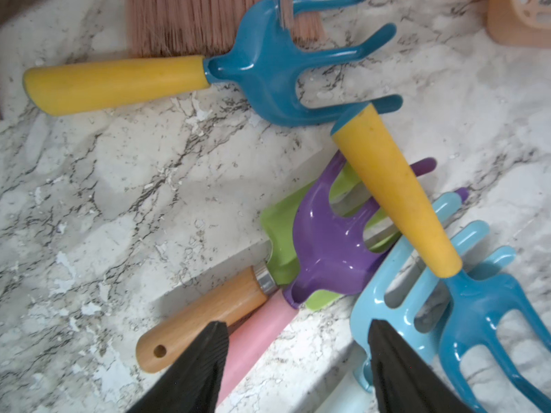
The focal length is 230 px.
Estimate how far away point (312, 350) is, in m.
0.16
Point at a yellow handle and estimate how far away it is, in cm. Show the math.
Position in the image: (77, 88)
Opposite edges: (27, 93), (205, 76)
Apparent size = √((205 − 27)² + (93 − 76)²) = 179 px
Actual size ≈ 9.8 cm
Depth = focal length × actual size / apparent size = 230 × 9.8 / 179 = 12.6 cm
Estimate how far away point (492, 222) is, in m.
0.15
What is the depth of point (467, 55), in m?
0.15
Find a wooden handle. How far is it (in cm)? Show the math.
Position in the image: (238, 296)
Opposite edges: (138, 361), (258, 283)
Apparent size = √((258 − 138)² + (361 − 283)²) = 143 px
Actual size ≈ 7.8 cm
Depth = focal length × actual size / apparent size = 230 × 7.8 / 143 = 12.5 cm
